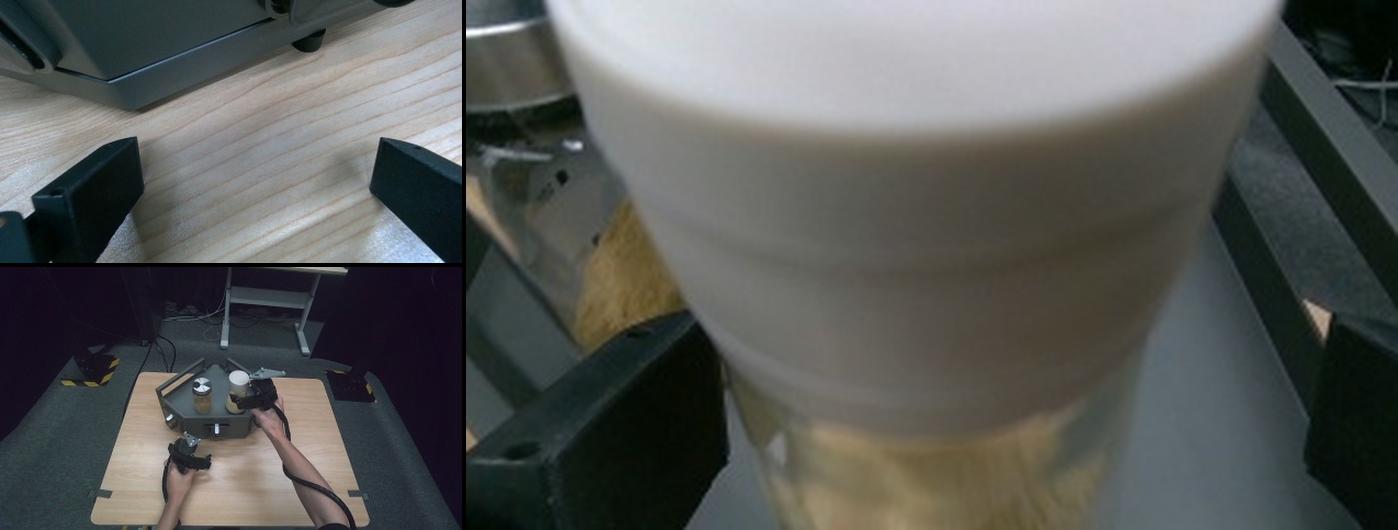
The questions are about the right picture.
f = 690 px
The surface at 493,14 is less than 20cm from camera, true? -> Yes
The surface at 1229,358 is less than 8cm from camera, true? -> No
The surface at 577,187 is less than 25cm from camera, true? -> Yes
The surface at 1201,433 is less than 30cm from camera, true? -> Yes
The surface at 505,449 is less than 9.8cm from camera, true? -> Yes
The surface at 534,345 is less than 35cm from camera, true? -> Yes
